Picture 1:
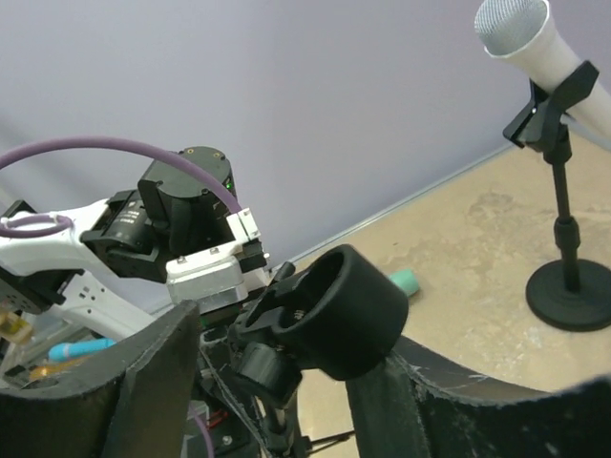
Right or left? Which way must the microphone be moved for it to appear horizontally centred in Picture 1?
left
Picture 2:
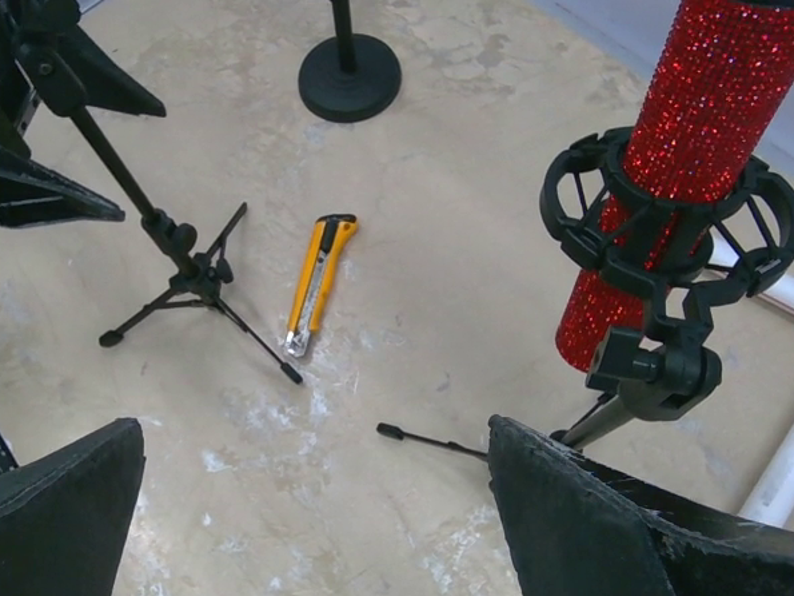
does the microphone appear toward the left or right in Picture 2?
right
